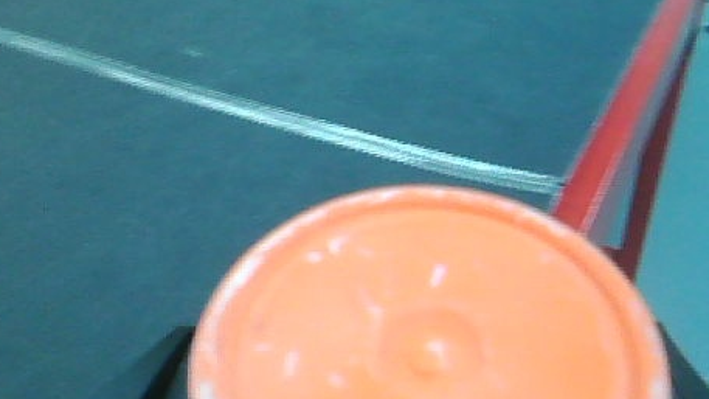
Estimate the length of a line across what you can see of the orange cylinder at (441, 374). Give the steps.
Actual size ≈ 5.4 cm
Endpoints: (190, 374), (667, 374)
Size in pixels = 667 − 190 = 477 px
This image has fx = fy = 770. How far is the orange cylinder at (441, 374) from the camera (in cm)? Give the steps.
Distance = focal length × actual size / size in pixels = 770 × 5.4 / 477 = 8.7 cm
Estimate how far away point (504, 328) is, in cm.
9.2
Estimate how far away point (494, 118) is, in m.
0.725
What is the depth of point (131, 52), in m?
0.860
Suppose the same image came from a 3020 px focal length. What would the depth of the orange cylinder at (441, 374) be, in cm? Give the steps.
Distance = focal length × actual size / size in pixels = 3020 × 5.4 / 477 = 34.2 cm
